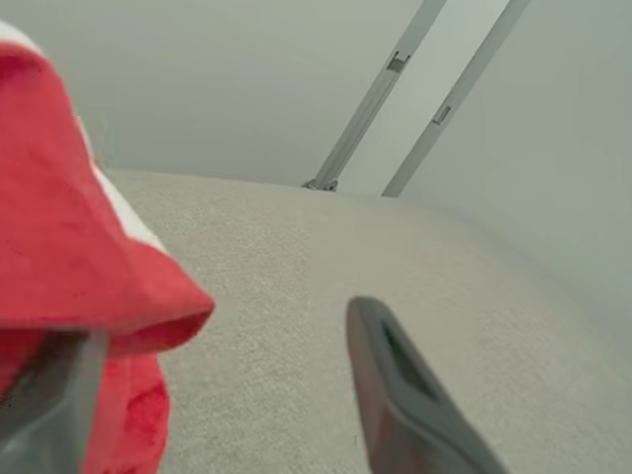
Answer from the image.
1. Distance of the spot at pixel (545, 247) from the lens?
Roughly 102.2 cm.
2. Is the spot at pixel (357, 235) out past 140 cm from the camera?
no
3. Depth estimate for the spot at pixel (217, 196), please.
Maybe 47.7 cm.
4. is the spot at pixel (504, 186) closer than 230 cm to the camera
yes
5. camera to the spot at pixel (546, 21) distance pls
The camera is 103.2 cm from the spot at pixel (546, 21).
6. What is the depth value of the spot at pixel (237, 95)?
Depth: 92.2 cm.
